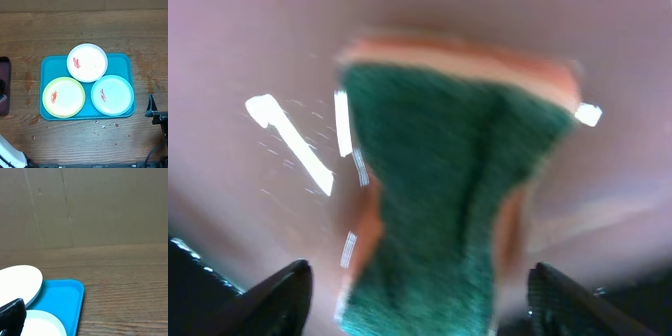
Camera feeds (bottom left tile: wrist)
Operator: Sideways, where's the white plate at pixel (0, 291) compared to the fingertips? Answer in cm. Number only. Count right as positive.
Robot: -25.7
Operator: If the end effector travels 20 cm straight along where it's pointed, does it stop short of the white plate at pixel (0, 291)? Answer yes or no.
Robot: Yes
